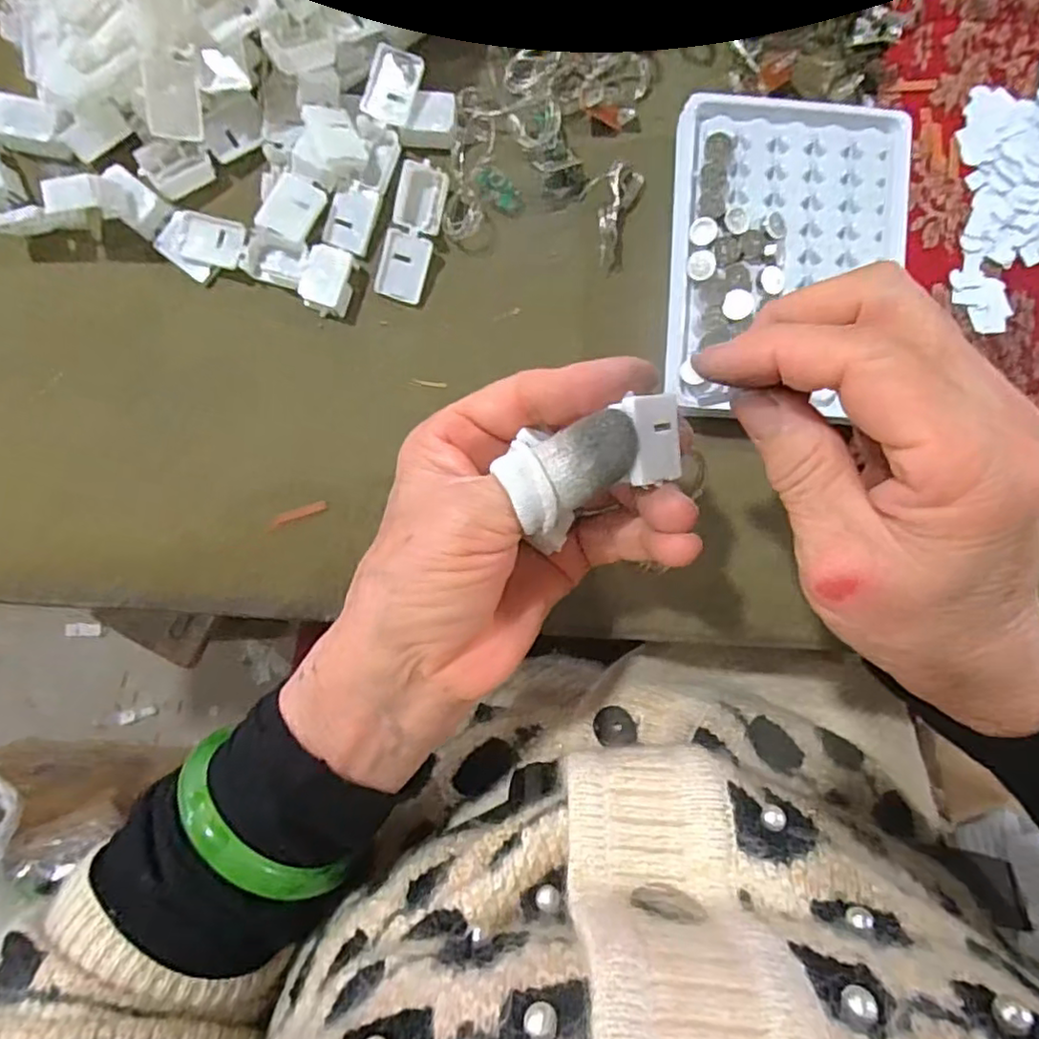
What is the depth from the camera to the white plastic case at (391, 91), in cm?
27.2
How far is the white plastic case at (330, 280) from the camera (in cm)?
27.6
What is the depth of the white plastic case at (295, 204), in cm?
27.3
